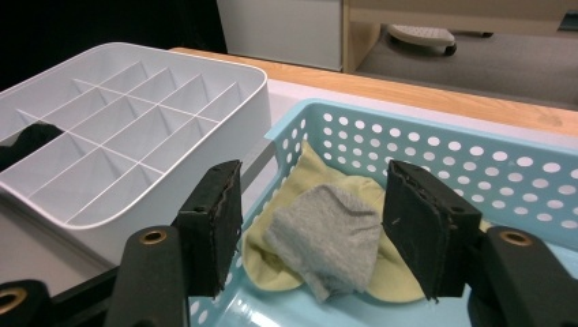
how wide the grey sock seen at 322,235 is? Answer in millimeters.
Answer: 81 millimeters.
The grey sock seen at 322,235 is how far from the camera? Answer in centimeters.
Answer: 20.6 centimeters.
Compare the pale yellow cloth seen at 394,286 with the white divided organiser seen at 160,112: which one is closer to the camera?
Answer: The pale yellow cloth.
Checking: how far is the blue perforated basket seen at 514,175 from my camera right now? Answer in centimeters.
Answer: 21.5 centimeters.
